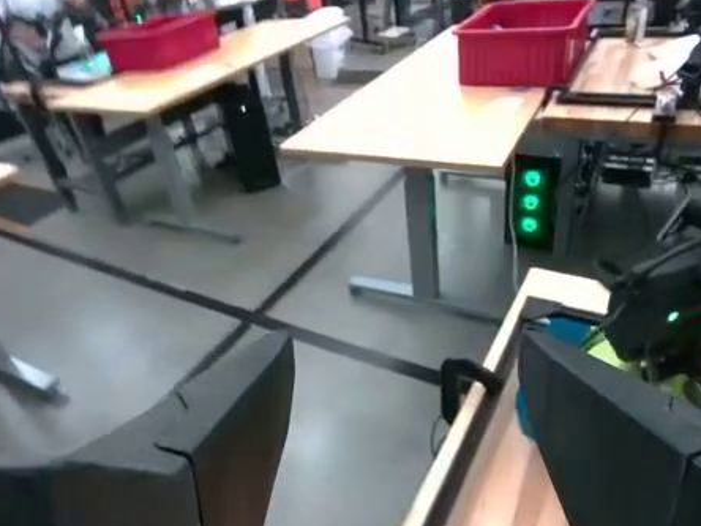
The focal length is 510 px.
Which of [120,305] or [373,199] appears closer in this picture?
[120,305]

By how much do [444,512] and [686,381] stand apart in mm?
310

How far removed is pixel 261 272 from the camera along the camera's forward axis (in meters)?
2.692

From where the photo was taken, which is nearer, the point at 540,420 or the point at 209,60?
the point at 540,420

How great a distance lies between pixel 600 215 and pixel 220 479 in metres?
2.797

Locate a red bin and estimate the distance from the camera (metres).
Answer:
[521, 45], 1.840 metres

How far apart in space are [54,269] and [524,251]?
2633mm

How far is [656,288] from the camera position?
0.442 m

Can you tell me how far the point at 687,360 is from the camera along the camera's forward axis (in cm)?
51.8

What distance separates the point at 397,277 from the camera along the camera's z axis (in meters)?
2.500

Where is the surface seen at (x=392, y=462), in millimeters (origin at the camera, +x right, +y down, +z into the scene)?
(136, 645, 1645)

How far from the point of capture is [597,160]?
8.348 feet

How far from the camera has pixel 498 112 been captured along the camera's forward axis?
173.4cm

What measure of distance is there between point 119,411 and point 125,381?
16.3 centimetres

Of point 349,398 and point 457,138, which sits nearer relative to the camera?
point 457,138

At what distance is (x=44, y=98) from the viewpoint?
2.928 metres

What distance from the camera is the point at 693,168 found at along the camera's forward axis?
2.529 metres

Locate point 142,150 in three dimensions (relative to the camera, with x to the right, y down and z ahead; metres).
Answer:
(-1.408, -0.761, 3.509)
